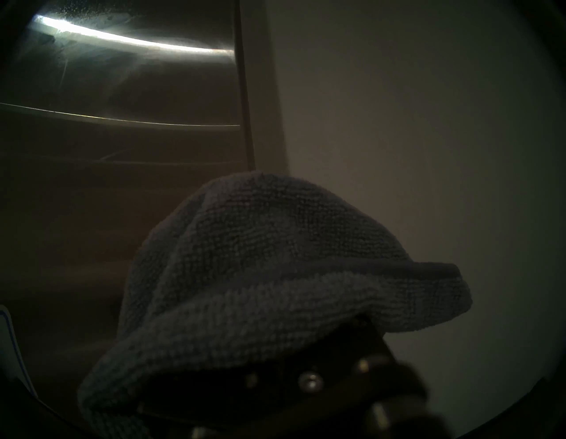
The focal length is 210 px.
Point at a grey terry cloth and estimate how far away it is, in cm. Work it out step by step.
Location: (264, 261)
Opposite edges: (210, 182), (277, 356)
Span in pixels = sqrt((277 - 210)^2 + (356 - 182)^2) = 186 px
Actual span: about 6.0 cm
Depth = focal length * actual span / span in pixels = 210 * 6.0 / 186 = 6.8 cm
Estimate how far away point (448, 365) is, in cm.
26.0
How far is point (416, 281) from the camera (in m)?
0.07
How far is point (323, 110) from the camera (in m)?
0.22
